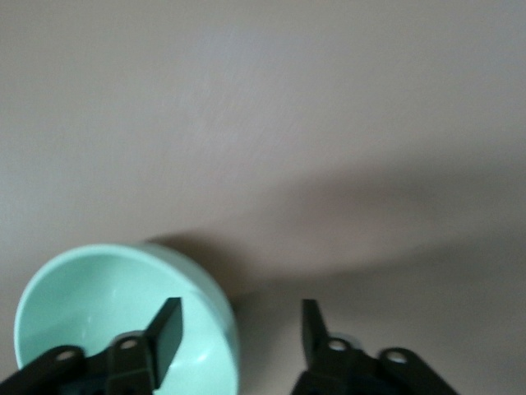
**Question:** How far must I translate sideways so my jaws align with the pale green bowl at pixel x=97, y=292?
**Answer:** left by 10 cm

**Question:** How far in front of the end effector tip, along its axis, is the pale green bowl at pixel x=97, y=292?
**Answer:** roughly 5 cm

